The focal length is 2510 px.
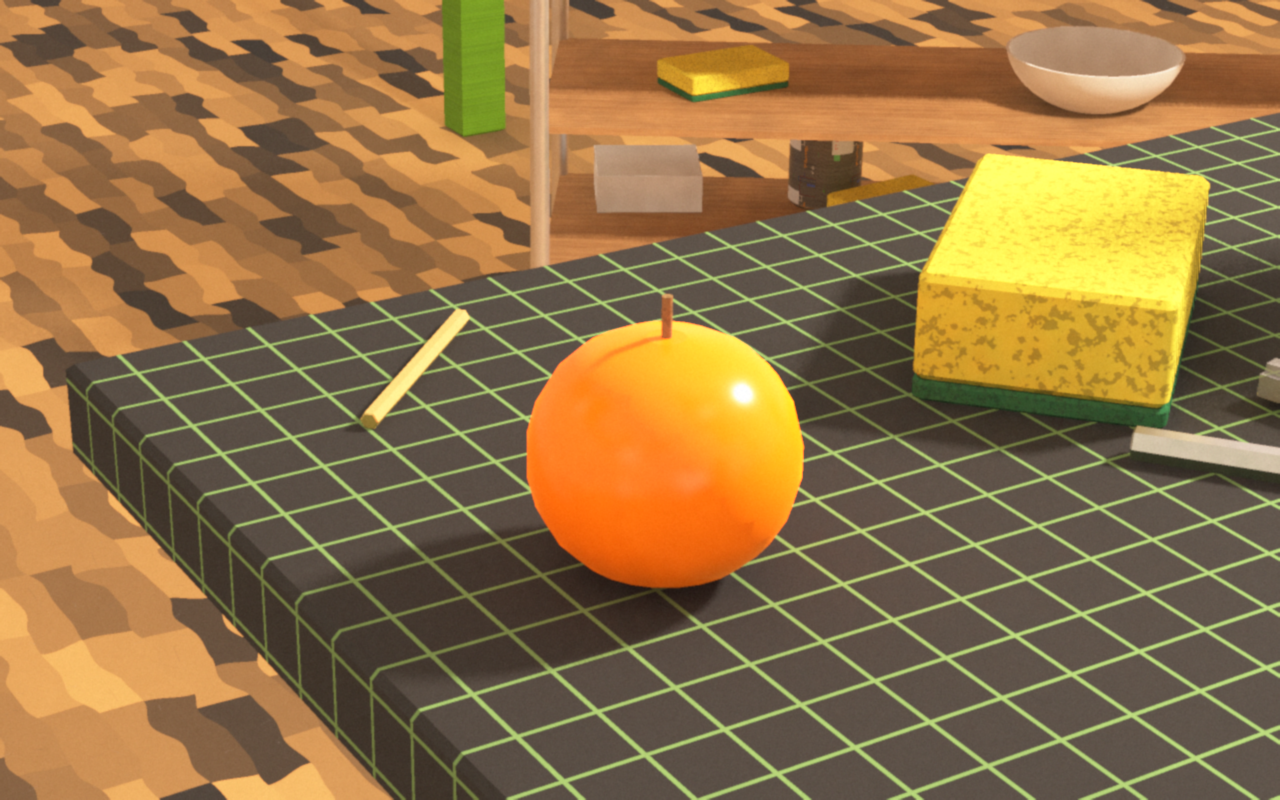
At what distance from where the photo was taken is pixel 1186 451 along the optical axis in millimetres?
652

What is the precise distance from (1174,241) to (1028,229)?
0.133 feet

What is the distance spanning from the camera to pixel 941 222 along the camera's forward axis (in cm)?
82.0

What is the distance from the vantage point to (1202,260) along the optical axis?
79.2 cm

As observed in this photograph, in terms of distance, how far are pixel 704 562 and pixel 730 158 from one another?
3043 mm

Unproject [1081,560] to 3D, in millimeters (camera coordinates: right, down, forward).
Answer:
(107, 39, 609)

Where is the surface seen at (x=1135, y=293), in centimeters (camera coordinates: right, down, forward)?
(13.1, -2.8, 66.7)

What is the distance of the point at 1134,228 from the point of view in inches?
28.02

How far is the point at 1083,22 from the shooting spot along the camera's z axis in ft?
13.94

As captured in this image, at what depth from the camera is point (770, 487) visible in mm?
570

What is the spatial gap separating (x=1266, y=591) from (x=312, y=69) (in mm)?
3464

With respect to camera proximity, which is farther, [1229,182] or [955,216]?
[1229,182]

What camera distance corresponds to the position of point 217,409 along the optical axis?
0.68 m

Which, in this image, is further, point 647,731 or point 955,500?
point 955,500

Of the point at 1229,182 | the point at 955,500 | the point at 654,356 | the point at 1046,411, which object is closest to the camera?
the point at 654,356

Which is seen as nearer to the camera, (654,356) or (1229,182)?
(654,356)

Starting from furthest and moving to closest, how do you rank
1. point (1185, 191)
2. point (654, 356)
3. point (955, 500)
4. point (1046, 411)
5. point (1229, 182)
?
point (1229, 182), point (1185, 191), point (1046, 411), point (955, 500), point (654, 356)

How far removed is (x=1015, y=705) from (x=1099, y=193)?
0.23 metres

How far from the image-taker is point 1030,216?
71.9 centimetres

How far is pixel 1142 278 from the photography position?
0.68 m

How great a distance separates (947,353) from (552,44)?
1.93 meters

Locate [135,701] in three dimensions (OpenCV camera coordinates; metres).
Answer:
(-0.448, 0.268, 2.232)

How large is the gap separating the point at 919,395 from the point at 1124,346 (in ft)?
0.19
